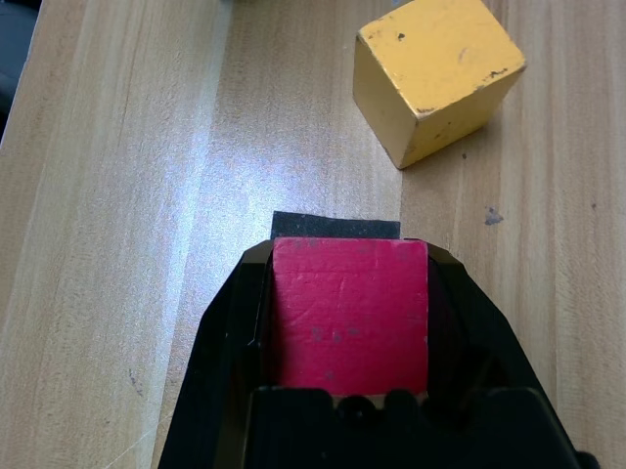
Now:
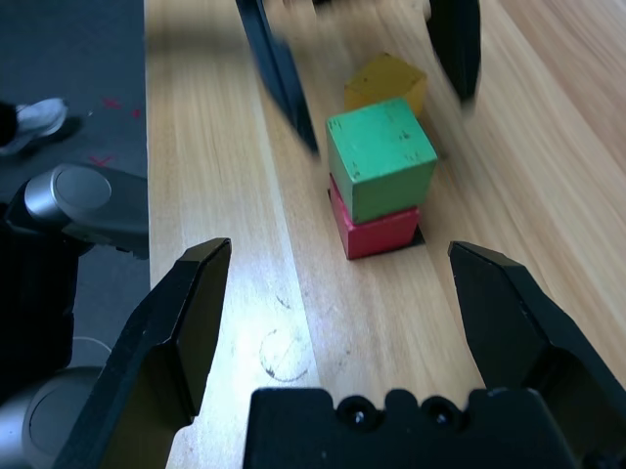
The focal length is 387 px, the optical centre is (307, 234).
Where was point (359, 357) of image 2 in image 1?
out of view
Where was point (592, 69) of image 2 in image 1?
out of view
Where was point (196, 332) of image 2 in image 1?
on the gripper
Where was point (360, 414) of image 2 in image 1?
on the gripper
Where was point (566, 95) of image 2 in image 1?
out of view
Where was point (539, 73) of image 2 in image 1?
out of view
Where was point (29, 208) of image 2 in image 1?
out of view
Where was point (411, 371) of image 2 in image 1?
out of view
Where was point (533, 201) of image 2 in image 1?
[600, 350]
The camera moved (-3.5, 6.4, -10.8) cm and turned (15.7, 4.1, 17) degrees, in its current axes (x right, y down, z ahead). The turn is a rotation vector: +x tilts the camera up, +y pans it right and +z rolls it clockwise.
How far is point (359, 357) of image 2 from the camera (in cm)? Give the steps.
In image 1: out of view, so can't triangulate
Estimated depth ≈ 21.0 cm
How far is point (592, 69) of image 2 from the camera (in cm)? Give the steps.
In image 1: out of view, so can't triangulate
Estimated depth ≈ 27.9 cm
